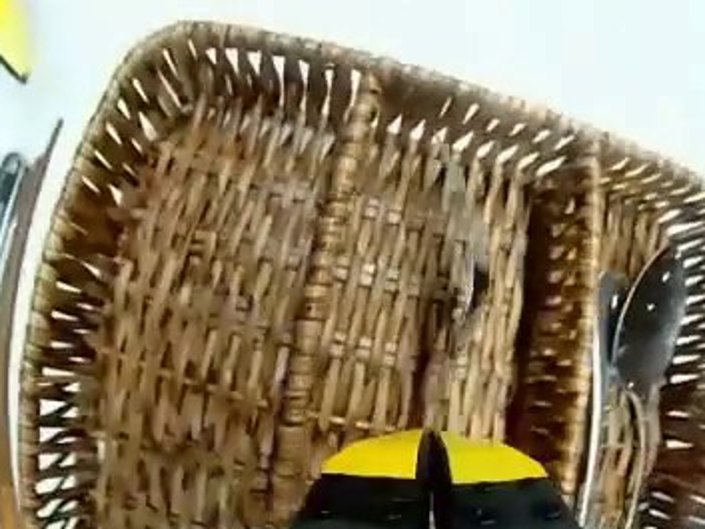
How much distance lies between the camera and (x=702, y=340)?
0.456 ft

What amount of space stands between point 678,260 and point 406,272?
0.124 meters

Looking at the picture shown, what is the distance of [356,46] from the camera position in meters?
0.182

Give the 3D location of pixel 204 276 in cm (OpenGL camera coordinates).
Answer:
(-5.6, -0.5, -15.3)

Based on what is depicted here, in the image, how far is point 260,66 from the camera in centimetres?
14.3

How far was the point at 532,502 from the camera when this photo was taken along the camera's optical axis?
0.231 feet

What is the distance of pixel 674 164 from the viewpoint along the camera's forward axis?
0.134m

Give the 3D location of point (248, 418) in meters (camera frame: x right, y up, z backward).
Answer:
(-0.039, -0.055, -0.143)

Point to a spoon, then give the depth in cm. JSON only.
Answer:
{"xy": [642, 324], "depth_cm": 14.7}

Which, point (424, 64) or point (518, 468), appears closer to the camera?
point (518, 468)

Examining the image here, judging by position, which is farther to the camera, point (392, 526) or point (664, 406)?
point (664, 406)

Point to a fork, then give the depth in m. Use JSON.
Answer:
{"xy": [462, 278], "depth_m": 0.157}

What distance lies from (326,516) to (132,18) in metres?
0.242

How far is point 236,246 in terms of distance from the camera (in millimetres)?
156

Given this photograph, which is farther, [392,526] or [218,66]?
[218,66]

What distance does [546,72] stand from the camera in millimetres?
188

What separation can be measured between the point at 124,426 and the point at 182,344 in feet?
0.139

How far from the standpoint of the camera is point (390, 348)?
5.98 inches

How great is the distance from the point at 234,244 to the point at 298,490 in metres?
0.092
